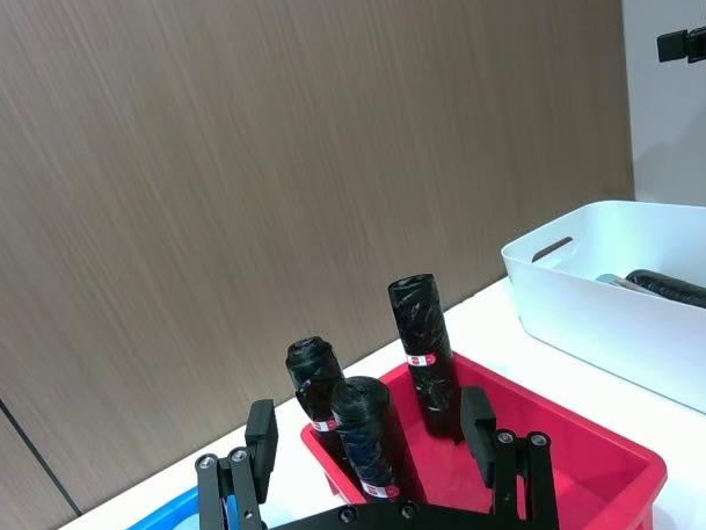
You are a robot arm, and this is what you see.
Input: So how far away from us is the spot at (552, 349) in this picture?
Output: 55.0 centimeters
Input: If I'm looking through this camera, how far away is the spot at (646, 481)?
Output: 28.7 centimeters
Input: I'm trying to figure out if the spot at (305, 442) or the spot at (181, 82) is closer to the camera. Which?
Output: the spot at (305, 442)
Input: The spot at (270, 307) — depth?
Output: 57.1 centimeters
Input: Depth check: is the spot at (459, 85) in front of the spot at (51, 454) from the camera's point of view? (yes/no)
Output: no
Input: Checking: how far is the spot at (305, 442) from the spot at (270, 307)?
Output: 20.1 centimeters
